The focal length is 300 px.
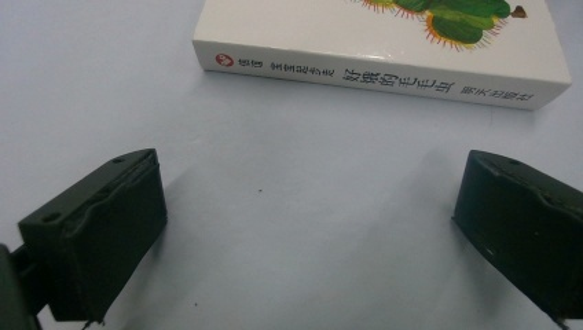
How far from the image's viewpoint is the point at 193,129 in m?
0.108

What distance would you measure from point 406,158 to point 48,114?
0.432ft

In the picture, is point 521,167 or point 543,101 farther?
point 543,101

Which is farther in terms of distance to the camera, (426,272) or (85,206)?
(426,272)

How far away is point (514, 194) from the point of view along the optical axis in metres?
0.065

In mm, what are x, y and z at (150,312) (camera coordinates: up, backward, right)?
(-42, -85, -41)

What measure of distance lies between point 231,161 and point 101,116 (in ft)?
0.174

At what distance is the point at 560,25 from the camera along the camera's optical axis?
13.2cm

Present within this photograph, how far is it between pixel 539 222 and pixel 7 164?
0.506 feet

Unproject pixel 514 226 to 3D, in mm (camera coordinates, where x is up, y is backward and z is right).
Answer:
(-14, -66, 50)

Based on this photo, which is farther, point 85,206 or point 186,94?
point 186,94

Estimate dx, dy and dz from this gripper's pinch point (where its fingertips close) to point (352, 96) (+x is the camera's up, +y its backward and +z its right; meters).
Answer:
(0.028, -0.004, 0.014)

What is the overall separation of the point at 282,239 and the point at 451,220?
5.6cm

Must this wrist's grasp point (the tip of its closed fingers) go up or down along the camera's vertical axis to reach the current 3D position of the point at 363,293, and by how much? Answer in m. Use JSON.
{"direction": "down", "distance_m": 0.036}

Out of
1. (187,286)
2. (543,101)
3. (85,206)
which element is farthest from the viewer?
(543,101)

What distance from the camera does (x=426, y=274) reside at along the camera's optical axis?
0.297ft

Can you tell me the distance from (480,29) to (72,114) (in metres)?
0.156

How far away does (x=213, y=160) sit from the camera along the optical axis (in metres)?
0.104

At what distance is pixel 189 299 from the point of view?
87 mm

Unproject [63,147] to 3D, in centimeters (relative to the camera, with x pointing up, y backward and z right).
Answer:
(0.6, -10.5, -8.0)

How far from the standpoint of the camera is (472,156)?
7.8 centimetres

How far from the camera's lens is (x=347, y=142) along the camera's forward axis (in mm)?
108

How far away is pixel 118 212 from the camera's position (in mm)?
64

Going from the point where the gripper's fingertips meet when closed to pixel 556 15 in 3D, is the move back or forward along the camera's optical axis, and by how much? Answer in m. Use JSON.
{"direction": "forward", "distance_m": 0.023}

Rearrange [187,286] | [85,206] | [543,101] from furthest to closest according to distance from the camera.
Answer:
[543,101], [187,286], [85,206]

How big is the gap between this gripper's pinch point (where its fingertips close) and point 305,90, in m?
0.032

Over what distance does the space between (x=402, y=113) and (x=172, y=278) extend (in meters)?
0.097
